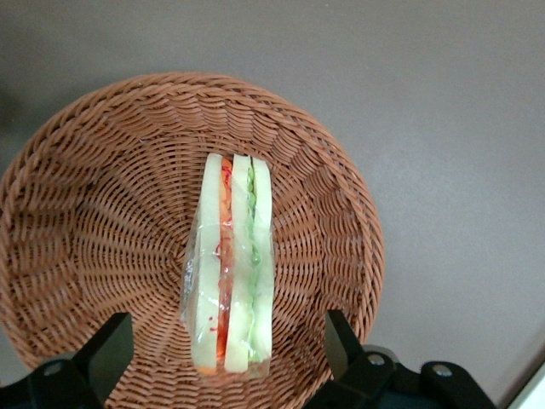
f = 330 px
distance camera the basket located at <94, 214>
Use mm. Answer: 277 mm
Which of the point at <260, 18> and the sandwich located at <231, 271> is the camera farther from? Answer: the point at <260, 18>
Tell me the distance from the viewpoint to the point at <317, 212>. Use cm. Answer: 28.5 cm
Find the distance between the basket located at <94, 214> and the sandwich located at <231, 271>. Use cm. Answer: 15.1 cm
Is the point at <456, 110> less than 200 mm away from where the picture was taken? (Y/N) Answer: N
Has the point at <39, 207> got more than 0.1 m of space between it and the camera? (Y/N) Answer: Y
